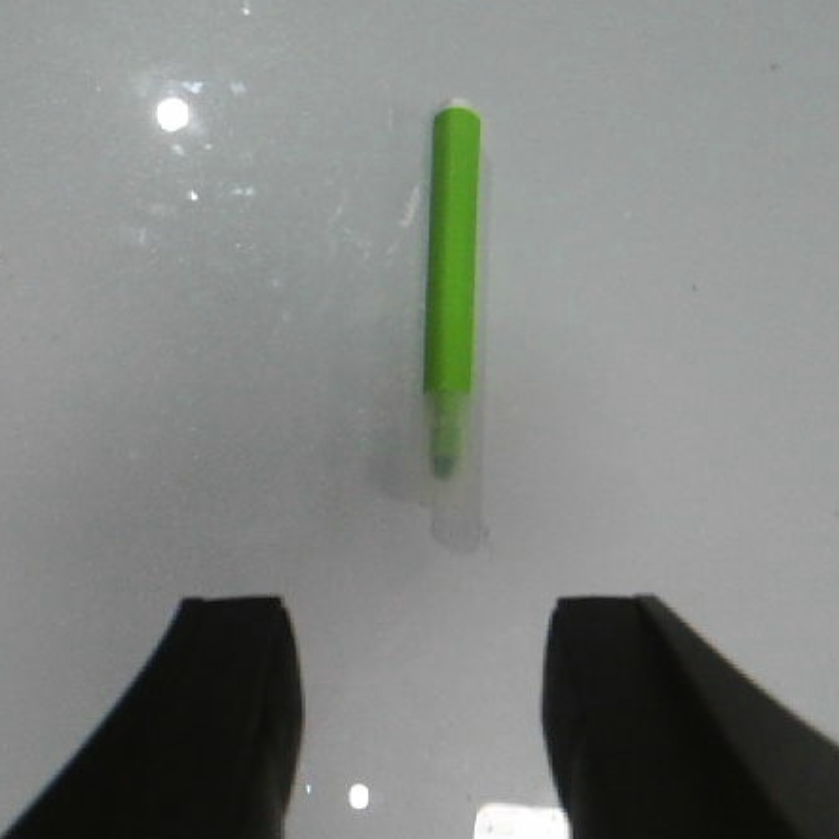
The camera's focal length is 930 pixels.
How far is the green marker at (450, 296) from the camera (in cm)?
30.4
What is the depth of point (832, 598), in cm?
28.9
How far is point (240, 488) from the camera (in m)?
0.297
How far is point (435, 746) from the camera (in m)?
0.282
